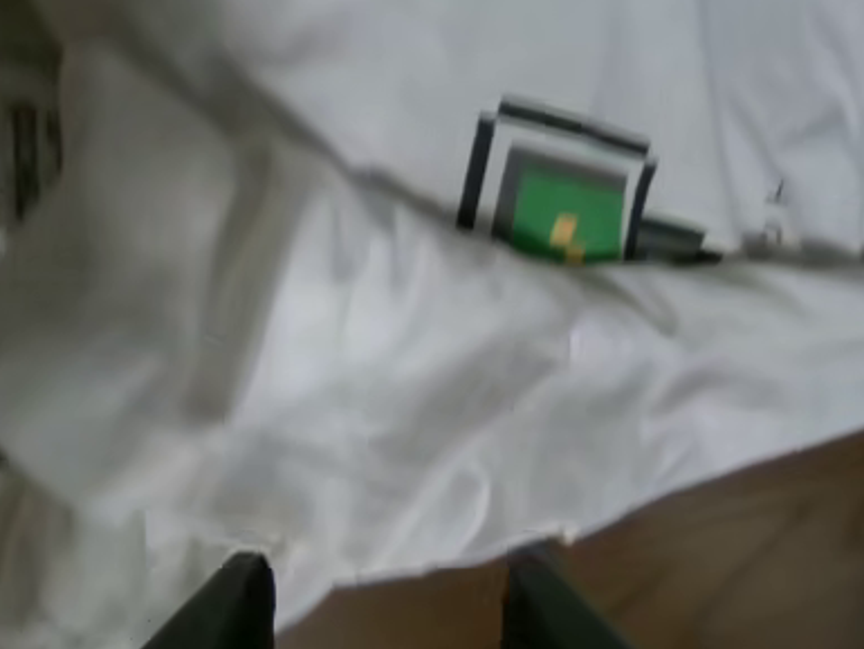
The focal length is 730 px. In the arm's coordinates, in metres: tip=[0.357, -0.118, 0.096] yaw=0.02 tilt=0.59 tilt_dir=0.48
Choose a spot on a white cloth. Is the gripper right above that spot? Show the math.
White cloth: at (272, 371)
Going straight down, the gripper lands at: (195, 426)
Gap right in the image ≈ 0.021 m
Gap up in the image ≈ 0.008 m
Image right, in the arm's axes = (cos(yaw), sin(yaw)) = (cos(0.02), sin(0.02)) = (1.000, 0.020)
Image up, in the arm's axes = (-sin(yaw), cos(yaw)) = (-0.020, 1.000)
Move = gap right × image right + gap up × image up = 0.021 × (1.000, 0.020) + 0.008 × (-0.020, 1.000) = (0.021, 0.008) m
Target = tip + move = (0.357, -0.118) + (0.021, 0.008) = (0.378, -0.110) m
Length of the move = √(0.021² + 0.008²) = 0.022 m
Lined up (within 0.02 m)? 0.022 ≥ 0.02, so no
